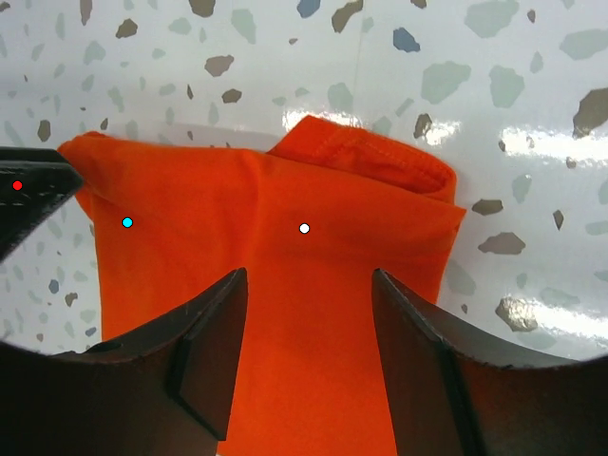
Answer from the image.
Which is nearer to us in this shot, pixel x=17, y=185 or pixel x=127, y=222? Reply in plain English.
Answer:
Looks like pixel x=17, y=185.
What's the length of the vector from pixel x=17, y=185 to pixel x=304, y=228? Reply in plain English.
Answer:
It's about 127 mm.
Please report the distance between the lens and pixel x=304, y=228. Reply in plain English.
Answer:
It's roughly 190 mm from the lens.
